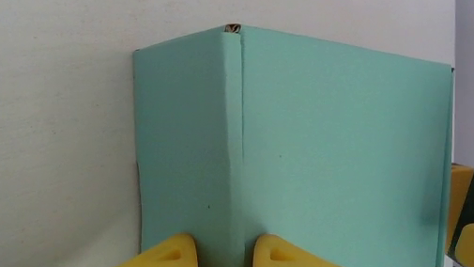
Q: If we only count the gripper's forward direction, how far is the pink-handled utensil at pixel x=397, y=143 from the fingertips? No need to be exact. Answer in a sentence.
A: This image doesn't seem to have a pink-handled utensil in it.
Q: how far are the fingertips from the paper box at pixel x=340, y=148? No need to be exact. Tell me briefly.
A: 5 cm away.
